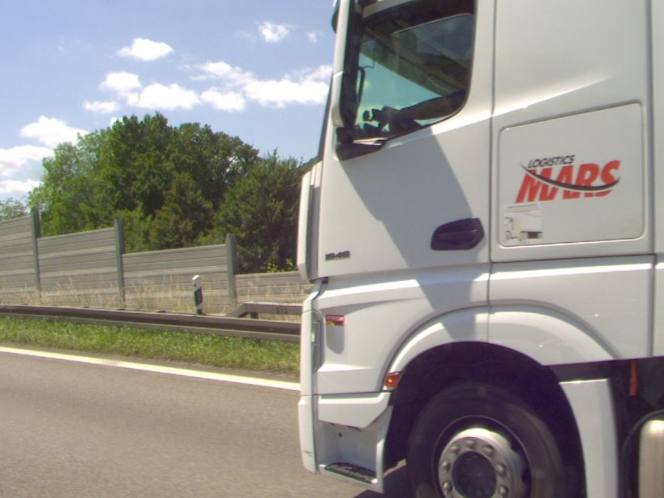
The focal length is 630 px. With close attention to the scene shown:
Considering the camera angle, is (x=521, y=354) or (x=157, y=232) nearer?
(x=521, y=354)

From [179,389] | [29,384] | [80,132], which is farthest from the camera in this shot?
[80,132]

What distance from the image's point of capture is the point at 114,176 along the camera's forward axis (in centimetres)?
6332

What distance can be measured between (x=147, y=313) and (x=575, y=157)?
1043 centimetres

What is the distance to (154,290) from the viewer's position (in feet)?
51.8

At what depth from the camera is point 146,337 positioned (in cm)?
1195

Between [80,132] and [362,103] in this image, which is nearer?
[362,103]

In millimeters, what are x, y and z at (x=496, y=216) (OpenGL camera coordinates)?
(824, 156, -3093)

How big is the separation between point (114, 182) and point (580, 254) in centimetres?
6544

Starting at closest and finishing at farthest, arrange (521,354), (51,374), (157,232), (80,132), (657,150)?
(657,150), (521,354), (51,374), (157,232), (80,132)

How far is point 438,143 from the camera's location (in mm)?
3326

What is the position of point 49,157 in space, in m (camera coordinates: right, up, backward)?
(-30.90, 9.63, -76.70)

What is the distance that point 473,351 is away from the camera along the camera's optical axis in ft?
10.2

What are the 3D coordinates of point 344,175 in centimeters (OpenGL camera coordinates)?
(9, 42, -377)

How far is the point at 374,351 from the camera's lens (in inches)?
139

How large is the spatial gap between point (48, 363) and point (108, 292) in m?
5.93

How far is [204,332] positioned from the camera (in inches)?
426

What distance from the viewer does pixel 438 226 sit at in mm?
3334

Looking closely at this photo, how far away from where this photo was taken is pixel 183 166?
6052 centimetres

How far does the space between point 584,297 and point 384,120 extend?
4.65 ft

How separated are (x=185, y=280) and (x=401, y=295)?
39.7 feet

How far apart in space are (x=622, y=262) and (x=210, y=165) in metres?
61.2
